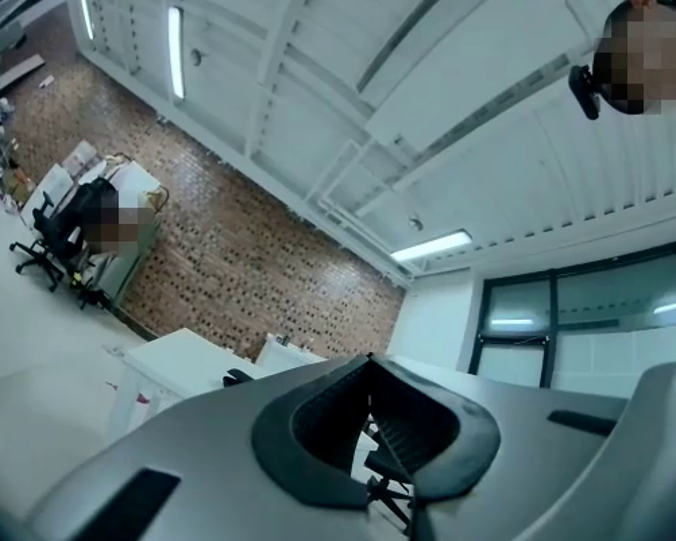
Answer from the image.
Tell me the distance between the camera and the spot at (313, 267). ~2.90 m
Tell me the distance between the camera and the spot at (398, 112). ~1.19 m
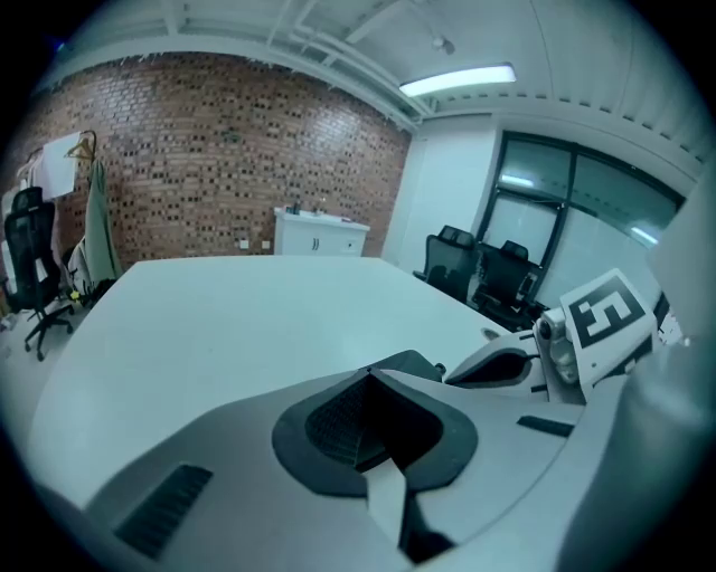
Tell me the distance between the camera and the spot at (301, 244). ~1.58 m
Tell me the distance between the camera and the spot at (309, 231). ~1.57 m
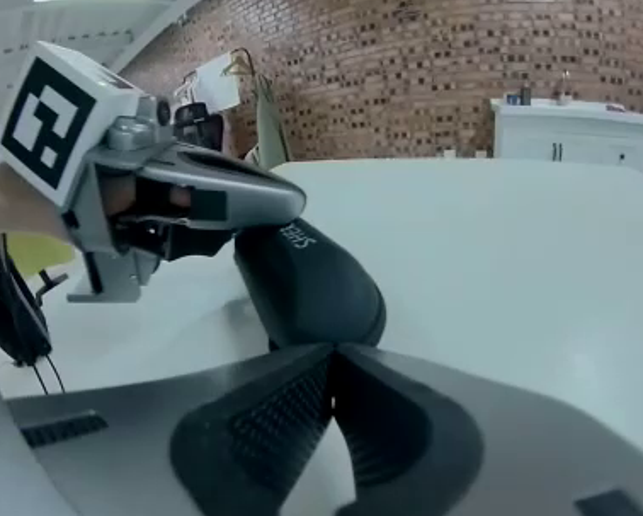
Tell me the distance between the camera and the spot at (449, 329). ~0.16 m
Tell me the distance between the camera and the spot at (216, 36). ~2.07 m
